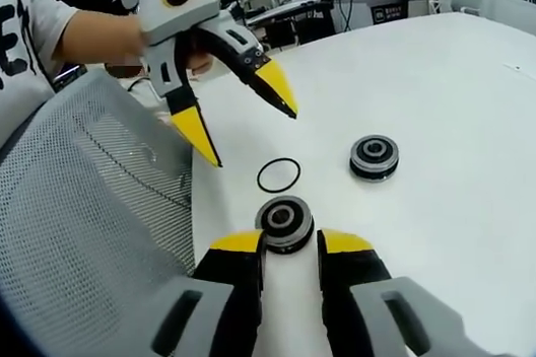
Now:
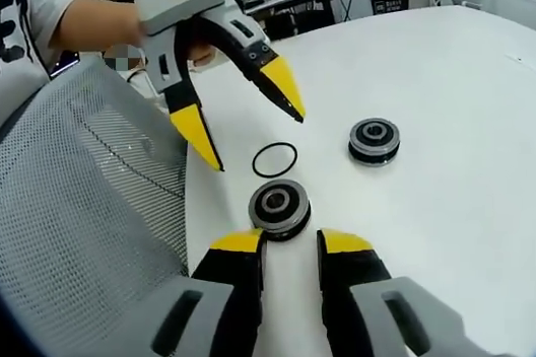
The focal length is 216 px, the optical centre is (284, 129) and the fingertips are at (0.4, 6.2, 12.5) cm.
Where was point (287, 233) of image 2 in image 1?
[291, 247]
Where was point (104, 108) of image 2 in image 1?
[108, 118]
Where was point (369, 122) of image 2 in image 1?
[369, 139]
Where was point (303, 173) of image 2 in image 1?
[305, 188]
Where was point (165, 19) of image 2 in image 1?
[166, 30]
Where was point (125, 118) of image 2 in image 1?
[129, 129]
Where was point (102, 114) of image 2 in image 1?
[106, 124]
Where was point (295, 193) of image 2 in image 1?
[299, 209]
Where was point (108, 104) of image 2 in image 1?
[112, 116]
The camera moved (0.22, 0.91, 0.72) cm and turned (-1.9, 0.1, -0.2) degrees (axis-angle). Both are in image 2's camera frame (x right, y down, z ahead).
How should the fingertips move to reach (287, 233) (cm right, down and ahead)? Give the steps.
Match in image 1: (291, 247)
Lens distortion: too large to triangulate
Depth ≈ 12.5 cm
Right of the camera ≈ 0.2 cm
Down from the camera ≈ 6.6 cm
Offset = (right, down, depth) - fingertips = (0.2, 6.6, 12.5) - (0.4, 6.2, 12.5) = (-0.2, 0.4, 0.0) cm
Is that point where the fingertips would close? yes
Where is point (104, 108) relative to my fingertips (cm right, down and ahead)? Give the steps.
Match in image 1: (108, 118)
Lens distortion: too large to triangulate
Depth ≈ 18.5 cm
Right of the camera ≈ -21.1 cm
Down from the camera ≈ -2.5 cm
Offset = (right, down, depth) - fingertips = (-21.1, -2.5, 18.5) - (0.4, 6.2, 12.5) = (-21.5, -8.7, 6.0) cm
Is that point where the fingertips would close? no
